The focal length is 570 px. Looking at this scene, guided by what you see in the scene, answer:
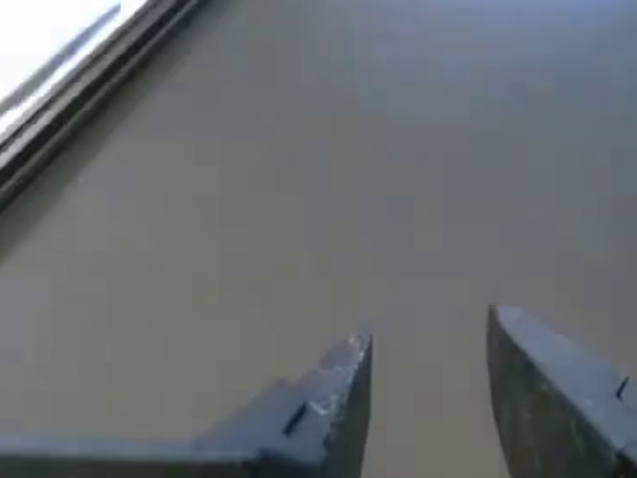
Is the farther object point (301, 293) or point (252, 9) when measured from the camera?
point (252, 9)

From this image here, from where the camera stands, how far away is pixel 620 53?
326mm

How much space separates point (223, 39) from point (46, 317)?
0.208 meters

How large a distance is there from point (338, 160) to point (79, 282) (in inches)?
5.41

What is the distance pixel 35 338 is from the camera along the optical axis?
9.89 inches

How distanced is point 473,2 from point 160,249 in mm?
260

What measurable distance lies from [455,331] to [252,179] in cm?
13.0

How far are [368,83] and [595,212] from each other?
14.9 cm

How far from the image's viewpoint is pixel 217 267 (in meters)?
0.264

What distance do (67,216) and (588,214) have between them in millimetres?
255

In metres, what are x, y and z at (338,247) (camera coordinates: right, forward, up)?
(0.010, 0.263, -0.004)

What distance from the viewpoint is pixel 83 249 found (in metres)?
0.278

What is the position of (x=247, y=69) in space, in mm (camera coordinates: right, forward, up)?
(-43, 351, 104)

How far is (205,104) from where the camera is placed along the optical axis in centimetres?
33.5

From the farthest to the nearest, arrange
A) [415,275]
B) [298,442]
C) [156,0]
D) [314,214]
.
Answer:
[156,0]
[314,214]
[415,275]
[298,442]

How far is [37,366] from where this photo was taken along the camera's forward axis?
0.243 m

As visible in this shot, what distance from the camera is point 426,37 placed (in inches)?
13.93

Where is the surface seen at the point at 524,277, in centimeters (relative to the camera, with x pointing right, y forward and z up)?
(9.1, 24.3, -1.7)

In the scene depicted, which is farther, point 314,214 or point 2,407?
point 314,214

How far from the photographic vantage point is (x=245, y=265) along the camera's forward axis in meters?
0.263

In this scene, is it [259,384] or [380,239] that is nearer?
[259,384]

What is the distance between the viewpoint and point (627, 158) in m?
0.278

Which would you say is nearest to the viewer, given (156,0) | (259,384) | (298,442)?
(298,442)
